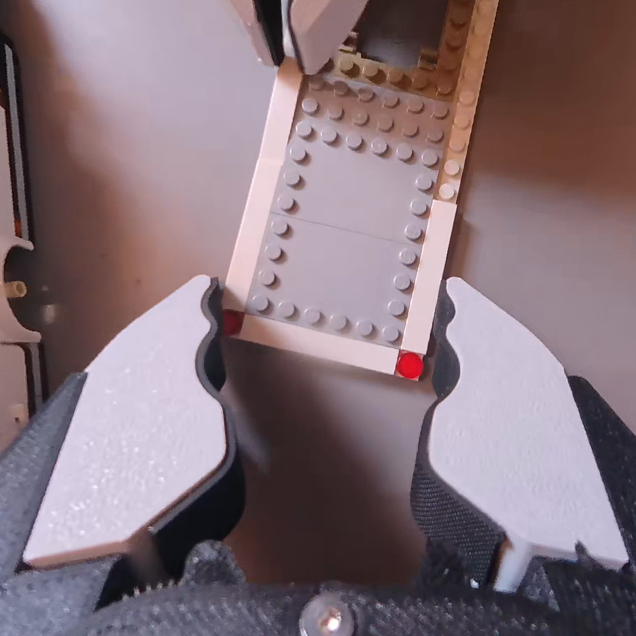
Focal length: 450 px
Is the spot at <263, 295> further away from the camera than the spot at <167, 481>?
yes
distance from camera to the spot at <141, 395> (inches)? Number only.
3.4
How distant is the spot at <167, 481> from the brick plate near <351, 234> (inches)? Number only.
3.7
How far away does the brick plate near <351, 234> sit from the point where this was shot (inches)? Number only.
5.6
Estimate the distance from the camera to the spot at <236, 96>. (Unit: inches) Number only.
6.0
The spot at <461, 192> — depth (inches)? Number only.
5.8
